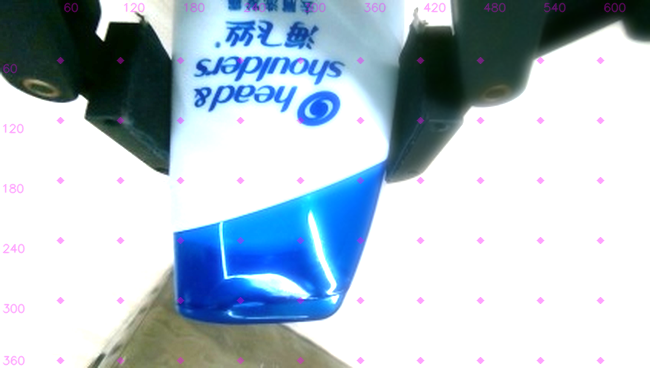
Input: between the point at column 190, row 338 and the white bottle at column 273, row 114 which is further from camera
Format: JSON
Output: {"estimate": "point at column 190, row 338"}
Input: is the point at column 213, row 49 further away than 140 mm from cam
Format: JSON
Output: {"estimate": false}
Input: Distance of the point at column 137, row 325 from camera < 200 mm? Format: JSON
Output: {"estimate": true}
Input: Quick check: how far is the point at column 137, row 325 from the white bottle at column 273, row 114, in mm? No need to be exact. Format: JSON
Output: {"estimate_mm": 104}
